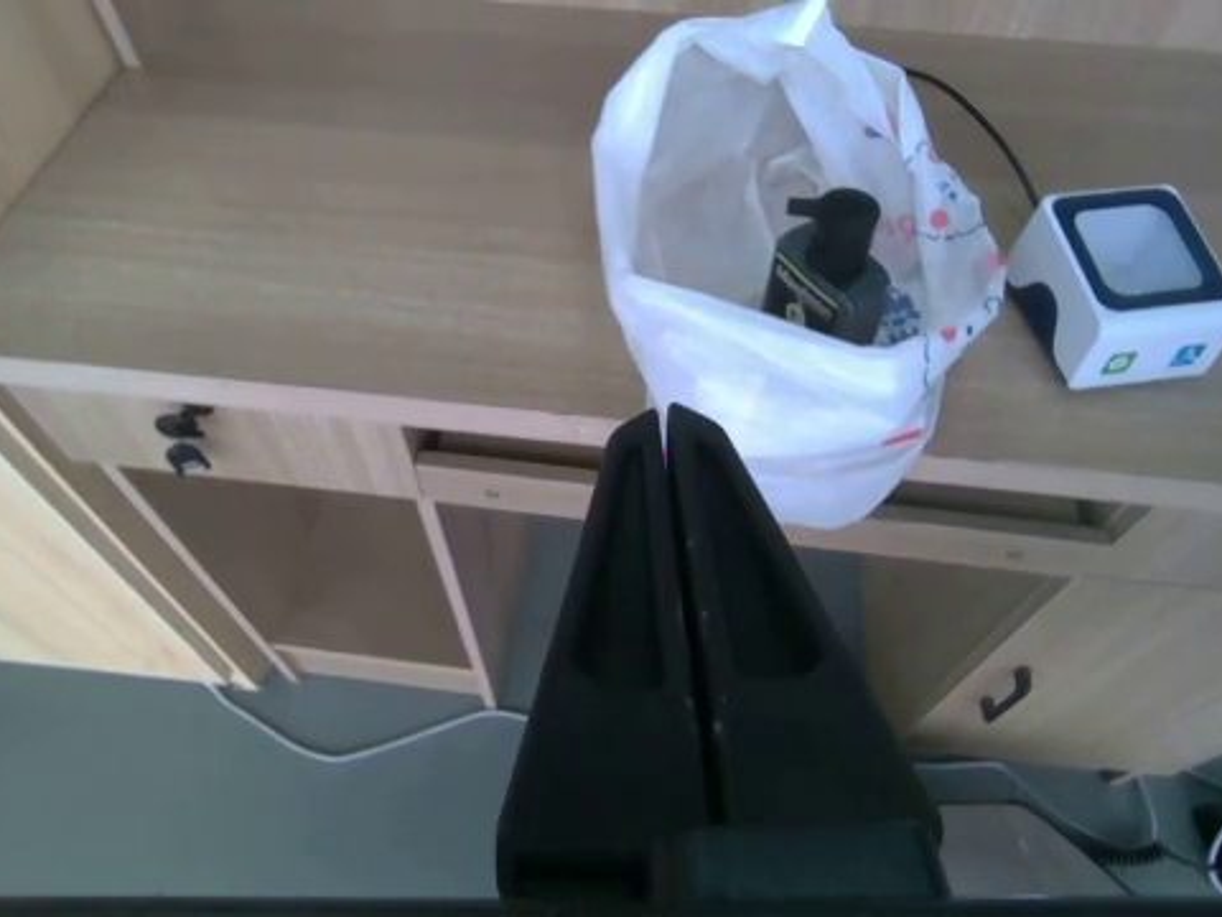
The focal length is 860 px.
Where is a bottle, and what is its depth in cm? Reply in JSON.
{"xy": [826, 281], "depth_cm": 45.6}
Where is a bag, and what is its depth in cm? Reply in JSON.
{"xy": [759, 115], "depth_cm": 62.6}
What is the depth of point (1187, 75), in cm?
74.5
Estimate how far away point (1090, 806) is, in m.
1.075
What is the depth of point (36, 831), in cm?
106.9
